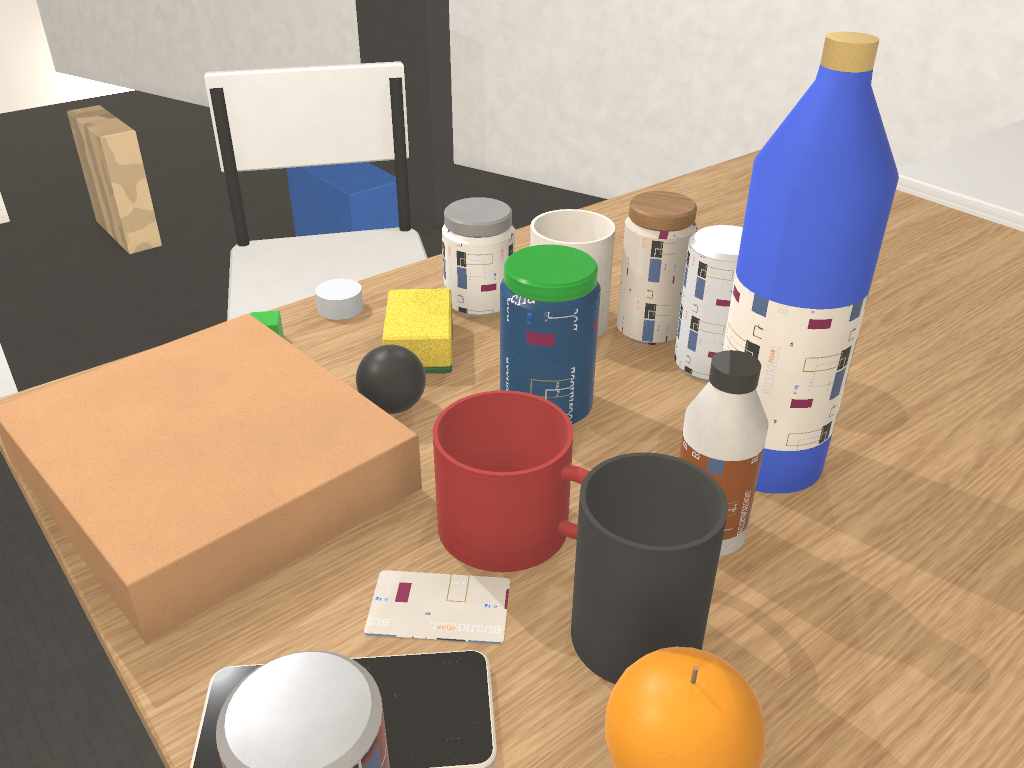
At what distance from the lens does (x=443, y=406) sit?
2.444 ft

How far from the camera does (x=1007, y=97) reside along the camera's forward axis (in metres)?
2.64

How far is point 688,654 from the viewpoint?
44.8cm

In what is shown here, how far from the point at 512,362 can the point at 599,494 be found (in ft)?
0.65

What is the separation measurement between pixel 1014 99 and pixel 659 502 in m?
2.68

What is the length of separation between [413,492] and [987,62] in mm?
2665

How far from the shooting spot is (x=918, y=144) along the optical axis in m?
2.83

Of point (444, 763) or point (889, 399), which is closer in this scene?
point (444, 763)

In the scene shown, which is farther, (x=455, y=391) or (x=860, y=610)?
(x=455, y=391)

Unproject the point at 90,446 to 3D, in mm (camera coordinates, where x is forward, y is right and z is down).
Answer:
(615, -291, 43)

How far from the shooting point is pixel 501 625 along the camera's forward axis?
0.55 m

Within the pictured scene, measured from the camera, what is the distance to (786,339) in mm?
586

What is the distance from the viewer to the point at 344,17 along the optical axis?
12.373ft

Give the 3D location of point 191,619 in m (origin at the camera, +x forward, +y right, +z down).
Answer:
(0.554, -0.199, 0.146)

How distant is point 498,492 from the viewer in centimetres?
55.0

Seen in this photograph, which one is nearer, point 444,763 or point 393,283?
point 444,763

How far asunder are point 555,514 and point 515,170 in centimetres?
325.1
